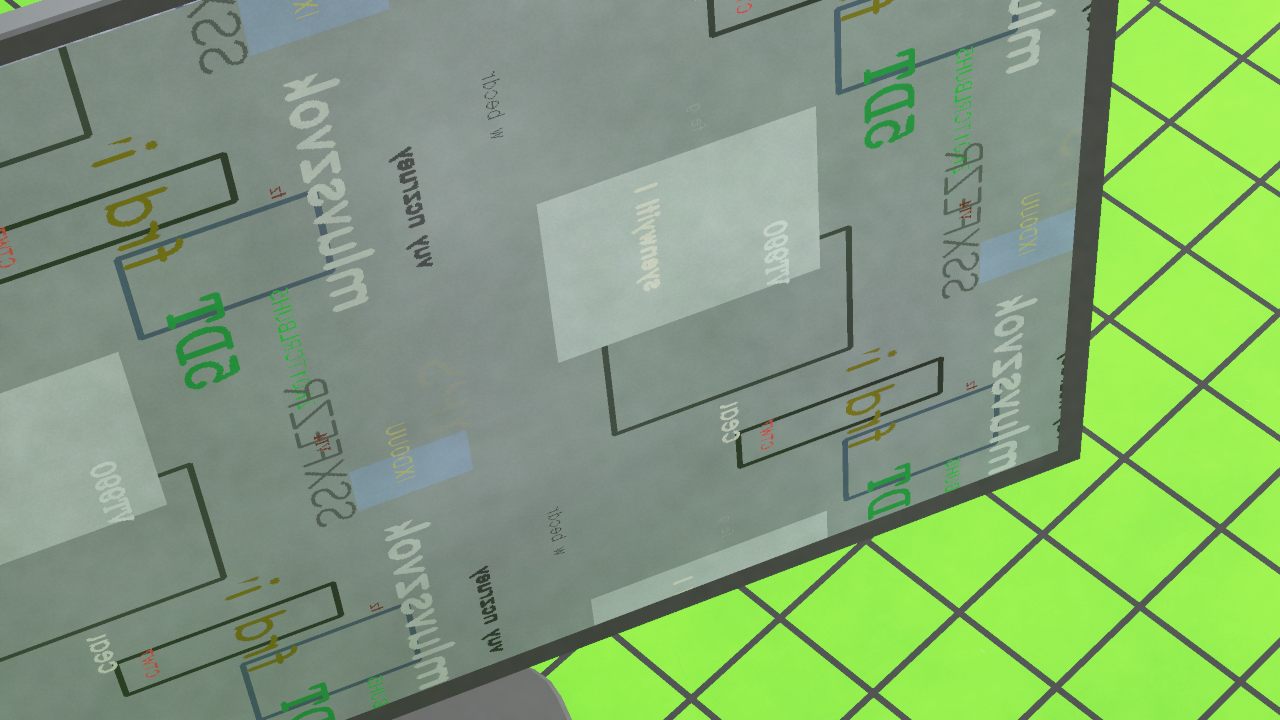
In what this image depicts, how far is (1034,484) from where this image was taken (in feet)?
4.09

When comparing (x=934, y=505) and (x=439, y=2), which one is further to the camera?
(x=934, y=505)

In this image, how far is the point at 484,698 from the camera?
3.921ft

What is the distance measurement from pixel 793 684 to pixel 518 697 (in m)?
0.10

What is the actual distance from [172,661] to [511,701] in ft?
0.81

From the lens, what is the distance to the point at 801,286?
94.5cm

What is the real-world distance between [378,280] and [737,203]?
0.346 feet

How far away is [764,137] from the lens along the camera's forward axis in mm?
886

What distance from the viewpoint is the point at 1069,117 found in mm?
933

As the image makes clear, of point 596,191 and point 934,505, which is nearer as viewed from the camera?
point 596,191

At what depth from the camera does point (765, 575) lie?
106.1 centimetres

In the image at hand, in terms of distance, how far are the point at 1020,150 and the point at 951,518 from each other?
328 mm

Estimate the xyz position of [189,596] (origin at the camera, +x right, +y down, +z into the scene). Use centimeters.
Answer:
(-13.1, 6.9, 94.4)

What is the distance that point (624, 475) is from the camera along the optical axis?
0.98 metres

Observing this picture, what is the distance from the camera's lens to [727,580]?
1.05m

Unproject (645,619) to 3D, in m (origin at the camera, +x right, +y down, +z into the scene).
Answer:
(0.002, 0.084, 1.052)

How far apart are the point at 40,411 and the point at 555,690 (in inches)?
14.96

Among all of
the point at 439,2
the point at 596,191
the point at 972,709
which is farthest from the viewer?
the point at 972,709

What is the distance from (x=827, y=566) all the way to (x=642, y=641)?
0.08 meters

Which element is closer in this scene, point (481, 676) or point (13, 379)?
point (13, 379)

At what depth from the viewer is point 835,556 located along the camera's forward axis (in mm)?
1234

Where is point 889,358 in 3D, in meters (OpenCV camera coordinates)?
(0.076, 0.000, 0.991)

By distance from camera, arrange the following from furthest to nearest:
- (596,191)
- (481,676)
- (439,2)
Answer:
(481,676)
(596,191)
(439,2)
